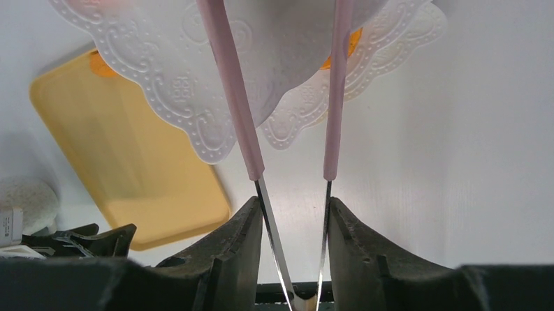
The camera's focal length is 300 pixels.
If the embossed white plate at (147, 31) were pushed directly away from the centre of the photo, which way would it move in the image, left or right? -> left
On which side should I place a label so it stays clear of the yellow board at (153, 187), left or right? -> right
